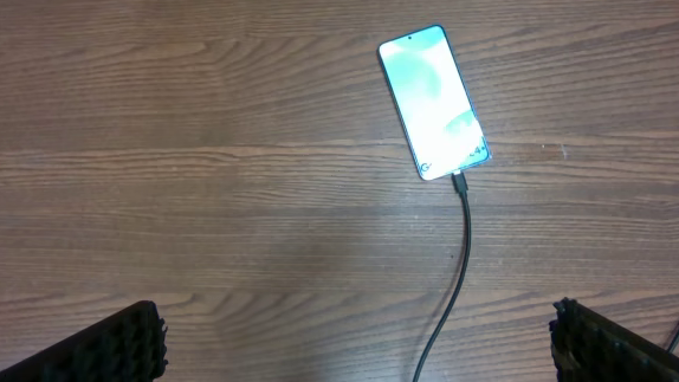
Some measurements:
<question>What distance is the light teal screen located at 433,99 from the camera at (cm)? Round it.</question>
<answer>40 cm</answer>
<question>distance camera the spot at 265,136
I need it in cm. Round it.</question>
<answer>43 cm</answer>
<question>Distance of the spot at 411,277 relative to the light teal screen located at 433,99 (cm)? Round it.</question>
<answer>19 cm</answer>
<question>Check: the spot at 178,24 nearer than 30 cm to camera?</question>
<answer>No</answer>
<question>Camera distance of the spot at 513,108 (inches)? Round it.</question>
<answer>16 in</answer>
